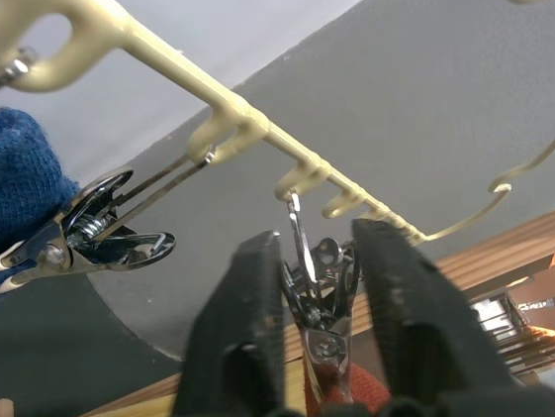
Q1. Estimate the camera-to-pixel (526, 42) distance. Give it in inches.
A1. approximately 17.3 inches

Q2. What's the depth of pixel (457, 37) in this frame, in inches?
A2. approximately 18.8 inches

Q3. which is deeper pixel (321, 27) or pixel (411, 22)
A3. pixel (321, 27)

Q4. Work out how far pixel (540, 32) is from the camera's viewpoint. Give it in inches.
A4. approximately 16.9 inches

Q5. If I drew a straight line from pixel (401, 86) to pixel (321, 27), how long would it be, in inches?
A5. approximately 6.8 inches

